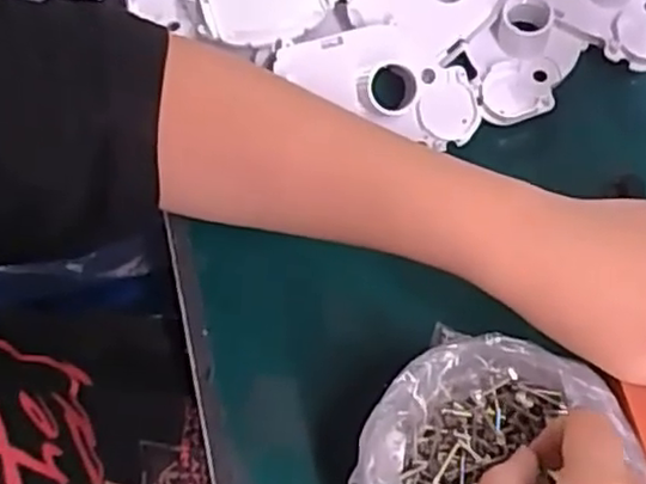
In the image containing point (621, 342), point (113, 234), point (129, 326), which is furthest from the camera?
point (129, 326)

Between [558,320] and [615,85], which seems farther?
[615,85]

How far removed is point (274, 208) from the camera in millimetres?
338

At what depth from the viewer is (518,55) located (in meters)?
0.420

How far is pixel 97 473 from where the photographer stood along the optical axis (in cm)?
28.9

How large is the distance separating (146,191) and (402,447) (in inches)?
6.70

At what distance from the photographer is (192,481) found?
383 millimetres

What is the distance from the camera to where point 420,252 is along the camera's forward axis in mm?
314

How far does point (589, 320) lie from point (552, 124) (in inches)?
6.23

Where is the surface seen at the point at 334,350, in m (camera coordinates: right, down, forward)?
(0.007, 0.055, 0.397)

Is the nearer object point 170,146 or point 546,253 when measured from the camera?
point 546,253

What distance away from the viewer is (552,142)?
0.408 meters

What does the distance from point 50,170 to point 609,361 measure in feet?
0.724

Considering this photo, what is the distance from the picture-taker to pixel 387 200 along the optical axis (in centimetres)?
30.7

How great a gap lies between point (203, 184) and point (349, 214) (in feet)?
0.217

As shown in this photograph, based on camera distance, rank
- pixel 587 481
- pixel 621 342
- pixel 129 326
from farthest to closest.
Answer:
pixel 129 326, pixel 621 342, pixel 587 481

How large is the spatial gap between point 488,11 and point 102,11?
0.641 ft

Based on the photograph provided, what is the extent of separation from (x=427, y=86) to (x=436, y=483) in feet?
0.684

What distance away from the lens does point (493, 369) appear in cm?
30.6

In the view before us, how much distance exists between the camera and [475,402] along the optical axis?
0.302m

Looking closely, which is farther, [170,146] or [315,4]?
[315,4]

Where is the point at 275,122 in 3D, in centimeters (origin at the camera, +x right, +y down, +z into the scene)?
(-1.8, -4.9, 32.7)

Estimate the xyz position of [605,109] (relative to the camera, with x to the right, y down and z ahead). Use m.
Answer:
(0.152, -0.071, 0.405)
